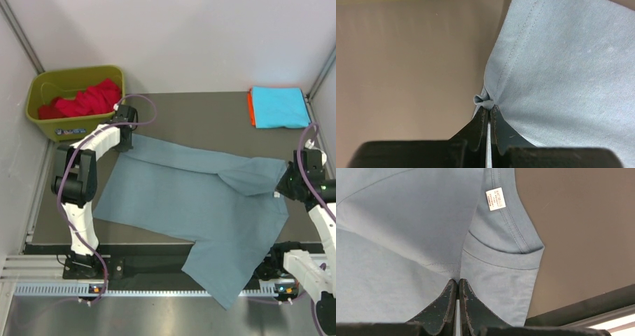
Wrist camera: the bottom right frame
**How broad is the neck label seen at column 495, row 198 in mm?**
Around 21 mm

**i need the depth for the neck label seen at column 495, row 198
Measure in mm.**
Around 264 mm

